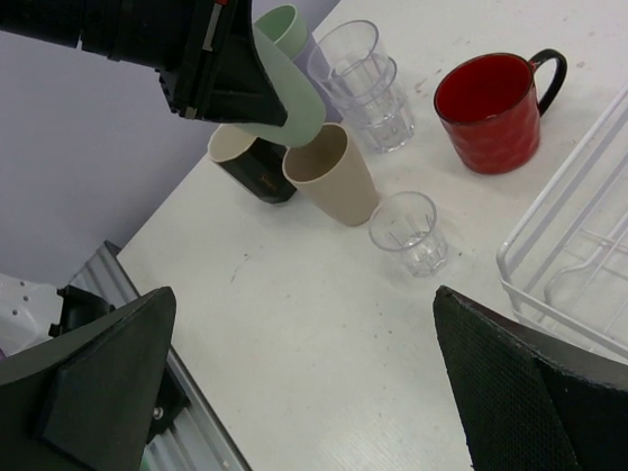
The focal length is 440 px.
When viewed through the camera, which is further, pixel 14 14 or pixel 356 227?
pixel 356 227

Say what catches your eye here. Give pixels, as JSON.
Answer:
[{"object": "tan cup", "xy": [330, 171]}]

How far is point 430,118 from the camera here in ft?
1.766

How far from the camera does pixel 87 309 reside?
18.87 inches

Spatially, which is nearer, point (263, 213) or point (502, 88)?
point (502, 88)

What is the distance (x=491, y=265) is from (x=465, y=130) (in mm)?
126

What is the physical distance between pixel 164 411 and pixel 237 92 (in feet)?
1.219

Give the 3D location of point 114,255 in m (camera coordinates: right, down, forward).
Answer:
(-0.340, 0.034, 0.743)

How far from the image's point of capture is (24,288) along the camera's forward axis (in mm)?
450

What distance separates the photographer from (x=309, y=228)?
549mm

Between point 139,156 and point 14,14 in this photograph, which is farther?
point 139,156

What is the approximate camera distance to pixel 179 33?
0.261 meters

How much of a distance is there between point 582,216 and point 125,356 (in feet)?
1.309

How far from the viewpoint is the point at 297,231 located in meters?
0.557

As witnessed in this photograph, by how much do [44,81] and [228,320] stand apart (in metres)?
0.432

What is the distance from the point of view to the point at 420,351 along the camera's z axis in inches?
15.80

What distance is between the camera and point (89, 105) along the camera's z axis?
659 millimetres

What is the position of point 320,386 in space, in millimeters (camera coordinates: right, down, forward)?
(7, 147, 433)
